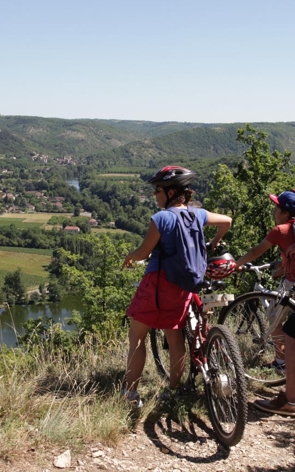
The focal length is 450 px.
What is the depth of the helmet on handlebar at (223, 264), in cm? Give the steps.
Edge pixels: (206, 266), (236, 266)
True size ≈ 18.4 cm
Size in the image = 236 − 206 = 30 px
Depth = focal length × true size ÷ size in the image = 450 × 18.4 ÷ 30 = 276.0 cm
